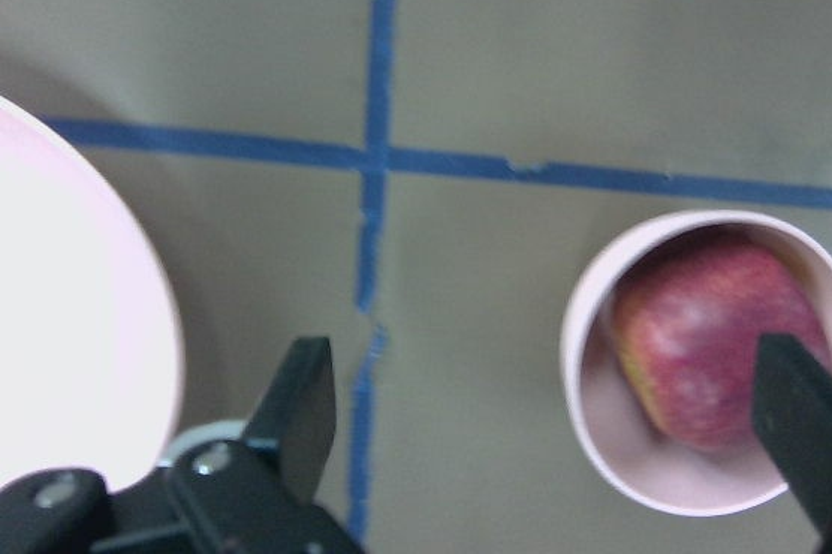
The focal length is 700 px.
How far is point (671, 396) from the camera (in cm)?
25.2
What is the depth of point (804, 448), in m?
0.122
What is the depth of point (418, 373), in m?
0.299
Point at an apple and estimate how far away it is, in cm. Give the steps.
Location: (693, 307)
Edges: (634, 392), (797, 283)
Size in pixels = √((797 - 634)² + (392 - 283)²) = 196 px
Physical size ≈ 7.3 cm
Distance from the camera = focal length × physical size / size in pixels = 700 × 7.3 / 196 = 26.1 cm
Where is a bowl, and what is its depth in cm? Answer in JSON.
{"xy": [669, 478], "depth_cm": 27.5}
